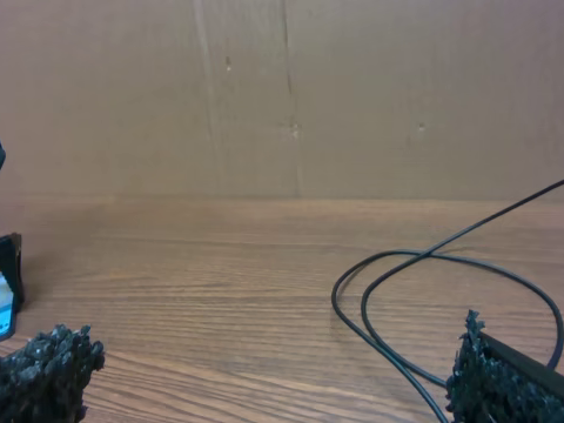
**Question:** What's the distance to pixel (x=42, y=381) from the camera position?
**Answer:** I'd say 76 mm.

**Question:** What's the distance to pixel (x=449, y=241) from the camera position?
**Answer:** I'd say 484 mm.

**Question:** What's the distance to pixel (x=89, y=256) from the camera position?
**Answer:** I'd say 548 mm.

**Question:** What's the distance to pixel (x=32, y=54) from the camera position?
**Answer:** I'd say 701 mm.

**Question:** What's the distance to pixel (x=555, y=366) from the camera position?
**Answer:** I'd say 303 mm.

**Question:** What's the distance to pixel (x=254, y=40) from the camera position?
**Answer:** I'd say 583 mm.

